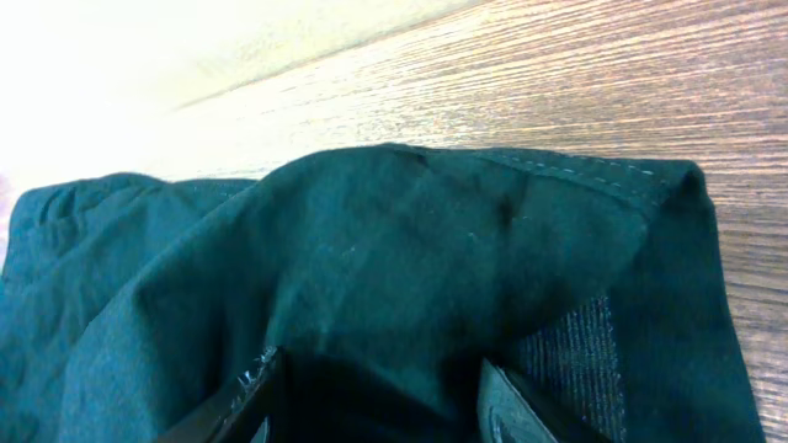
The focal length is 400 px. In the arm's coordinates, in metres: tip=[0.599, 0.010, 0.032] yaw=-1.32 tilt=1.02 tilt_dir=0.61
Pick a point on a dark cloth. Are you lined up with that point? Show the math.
Dark cloth: at (403, 260)
Going straight down, the gripper lands at: (389, 366)
Error right in the picture ≈ 0.006 m
Error up in the picture ≈ 0.024 m
Picture right, in the arm's axes = (cos(yaw), sin(yaw)) = (cos(-1.32), sin(-1.32)) = (0.248, -0.969)
Picture up, in the arm's axes = (-sin(yaw), cos(yaw)) = (0.969, 0.248)
Move = error right · picture right + error up · picture up = 0.006 · (0.248, -0.969) + 0.024 · (0.969, 0.248) = (0.025, 0.000) m
Target = tip + move = (0.599, 0.010) + (0.025, 0.000) = (0.624, 0.010) m
Length of the move = √(0.025² + 0.000²) = 0.025 m
Lined up (within 0.02 m)? 0.025 ≥ 0.02, so no
